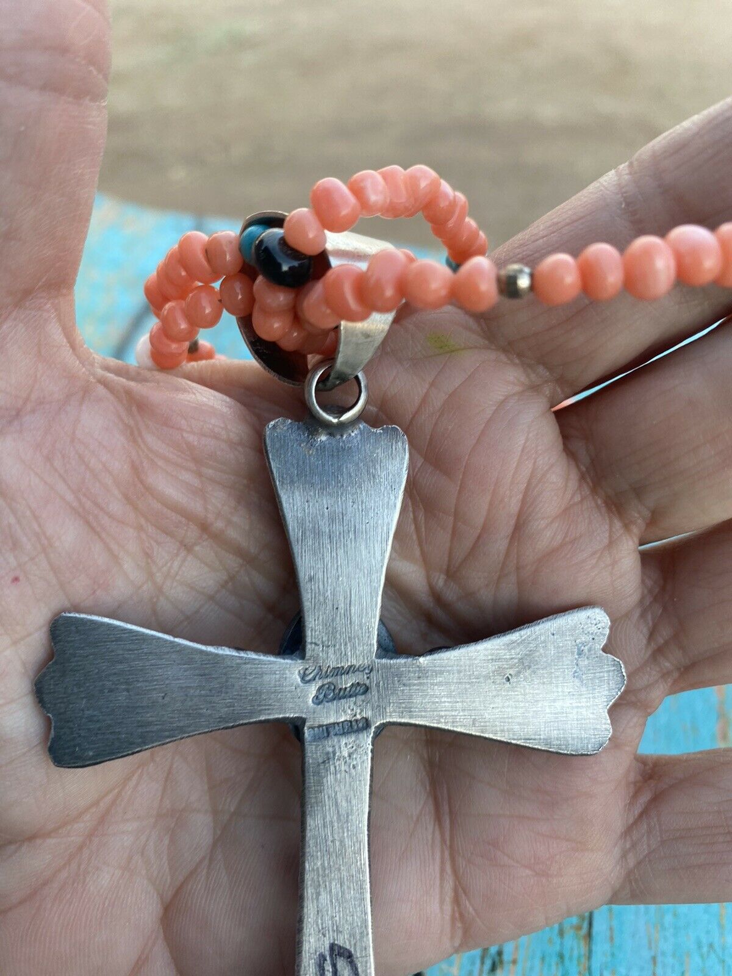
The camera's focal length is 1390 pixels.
Not the pixel distance, the real one: how far is the pendant bail near column 348, row 333 from the peach colored bead near column 648, row 268? (Unit: cm) A rough figure will do.
-> 4 centimeters.
What distance is the silver jump ring from the camera at?
Options: 18 centimeters | 11 centimeters
-> 18 centimeters
what is distance of the peach colored bead near column 648, row 268 to the camera
Options: 27 centimeters | 44 centimeters | 16 centimeters | 73 centimeters
-> 16 centimeters
How big is the cross arm near column 151, row 689 along its longest side?
Options: 3 centimeters | 5 centimeters
-> 3 centimeters
